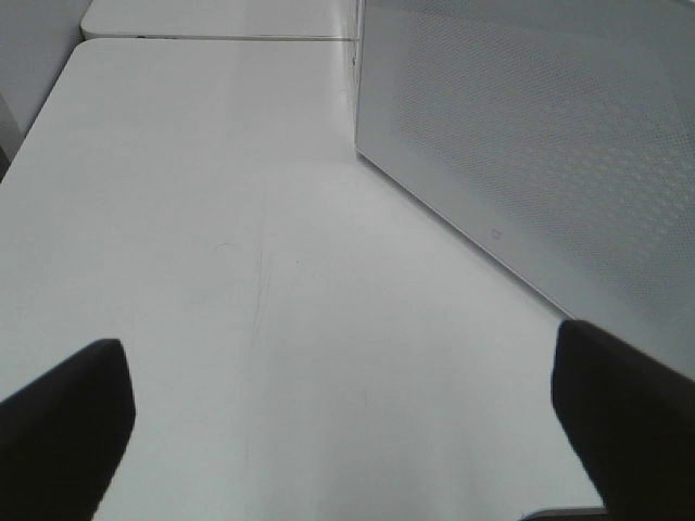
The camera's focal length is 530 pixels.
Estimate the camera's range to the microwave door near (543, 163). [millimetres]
373 millimetres

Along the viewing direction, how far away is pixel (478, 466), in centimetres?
34.9 centimetres

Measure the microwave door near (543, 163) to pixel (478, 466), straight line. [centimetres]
20.7 centimetres

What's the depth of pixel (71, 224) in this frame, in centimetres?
48.4 centimetres

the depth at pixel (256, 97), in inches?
24.3 inches

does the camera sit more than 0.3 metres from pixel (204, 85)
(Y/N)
Y

